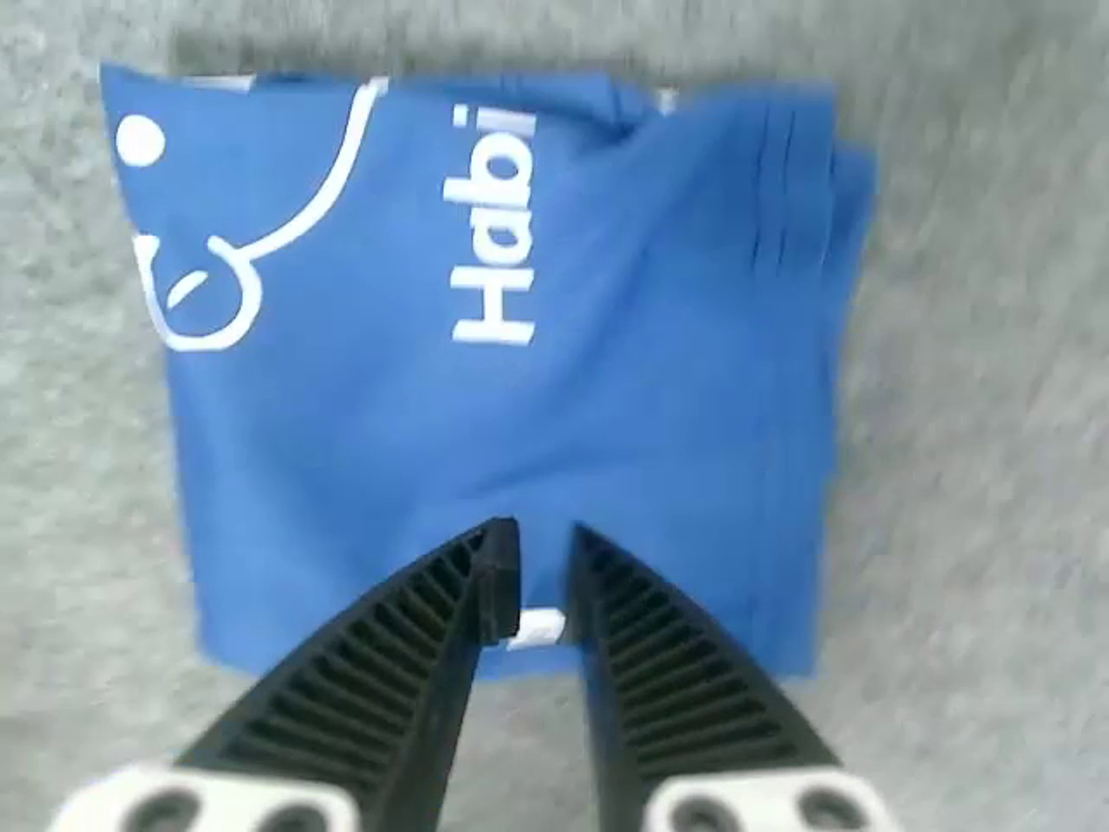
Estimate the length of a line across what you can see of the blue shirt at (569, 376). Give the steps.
Actual size: about 17.1 cm
Endpoints: (167, 369), (834, 381)
Size in the image = sqrt((834 - 167)^2 + (381 - 369)^2) = 667 px
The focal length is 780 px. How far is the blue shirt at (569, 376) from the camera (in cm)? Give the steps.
Distance = focal length * actual size / size in the image = 780 * 17.1 / 667 = 20.0 cm
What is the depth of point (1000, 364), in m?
0.217
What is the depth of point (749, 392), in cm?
20.8
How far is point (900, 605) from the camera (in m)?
0.238
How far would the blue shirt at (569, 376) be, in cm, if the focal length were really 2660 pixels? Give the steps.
Distance = focal length * actual size / size in the image = 2660 * 17.1 / 667 = 68.2 cm
